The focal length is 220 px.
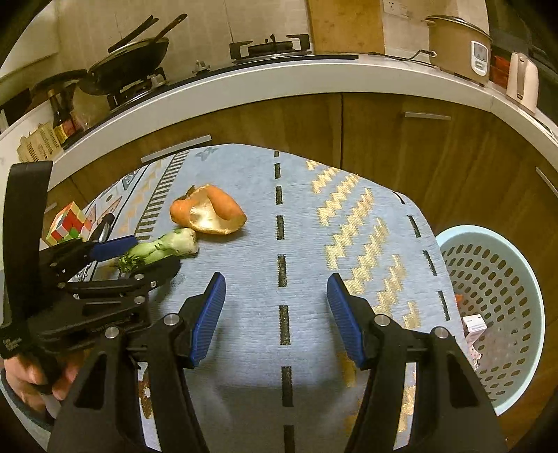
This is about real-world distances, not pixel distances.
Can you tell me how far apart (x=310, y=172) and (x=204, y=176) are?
0.131 m

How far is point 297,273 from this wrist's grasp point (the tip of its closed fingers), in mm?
25

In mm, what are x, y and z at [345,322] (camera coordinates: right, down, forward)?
(30, 43, 86)

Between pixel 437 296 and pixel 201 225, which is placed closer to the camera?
pixel 437 296

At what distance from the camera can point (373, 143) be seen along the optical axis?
0.376 meters

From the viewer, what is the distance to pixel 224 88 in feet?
0.865

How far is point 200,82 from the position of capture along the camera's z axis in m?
0.257

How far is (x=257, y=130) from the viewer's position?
33.6 cm

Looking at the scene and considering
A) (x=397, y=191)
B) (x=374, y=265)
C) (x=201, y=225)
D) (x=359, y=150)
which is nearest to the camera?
(x=374, y=265)

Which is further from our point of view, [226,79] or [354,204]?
[226,79]

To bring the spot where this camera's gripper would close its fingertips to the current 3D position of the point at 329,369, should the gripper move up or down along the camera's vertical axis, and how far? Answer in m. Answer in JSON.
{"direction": "down", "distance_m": 0.048}

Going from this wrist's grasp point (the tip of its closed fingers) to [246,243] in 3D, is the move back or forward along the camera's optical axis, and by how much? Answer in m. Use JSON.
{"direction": "forward", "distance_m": 0.046}

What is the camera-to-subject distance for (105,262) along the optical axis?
0.191 metres

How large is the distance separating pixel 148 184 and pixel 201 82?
0.178m

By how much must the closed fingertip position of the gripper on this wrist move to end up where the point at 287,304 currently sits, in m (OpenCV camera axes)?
(0.005, 0.016, 0.006)

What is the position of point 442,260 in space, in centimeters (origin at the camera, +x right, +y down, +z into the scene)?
(14.4, 3.0, 14.6)

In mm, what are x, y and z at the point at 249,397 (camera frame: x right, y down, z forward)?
(-17, 103, 98)

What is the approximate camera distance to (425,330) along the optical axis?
0.108 meters

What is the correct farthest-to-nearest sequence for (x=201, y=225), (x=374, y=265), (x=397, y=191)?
(x=397, y=191)
(x=201, y=225)
(x=374, y=265)

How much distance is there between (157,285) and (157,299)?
2.8cm

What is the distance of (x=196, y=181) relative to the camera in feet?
0.830

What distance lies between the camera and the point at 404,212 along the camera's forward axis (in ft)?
0.600

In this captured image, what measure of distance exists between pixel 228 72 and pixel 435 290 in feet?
1.369

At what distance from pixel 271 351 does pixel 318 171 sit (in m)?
0.180

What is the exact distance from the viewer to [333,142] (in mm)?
372

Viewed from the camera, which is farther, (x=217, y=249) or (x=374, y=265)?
(x=217, y=249)

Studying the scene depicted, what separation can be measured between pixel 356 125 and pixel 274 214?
277mm
